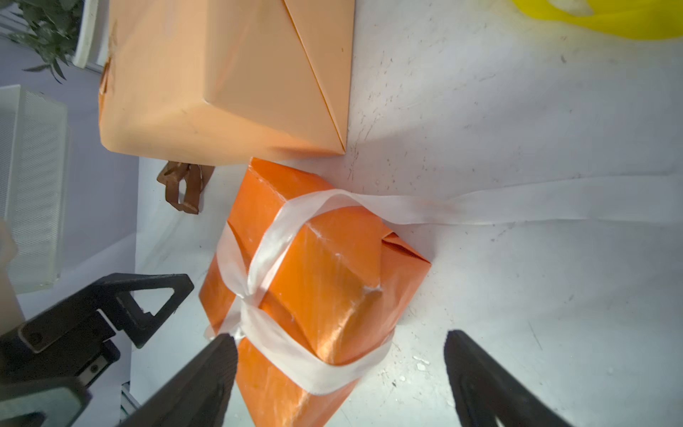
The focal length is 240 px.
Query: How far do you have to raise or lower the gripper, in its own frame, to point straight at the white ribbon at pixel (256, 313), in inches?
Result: down by 1.1
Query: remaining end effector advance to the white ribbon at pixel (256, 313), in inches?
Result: 1.6
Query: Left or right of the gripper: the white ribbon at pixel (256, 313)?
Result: left
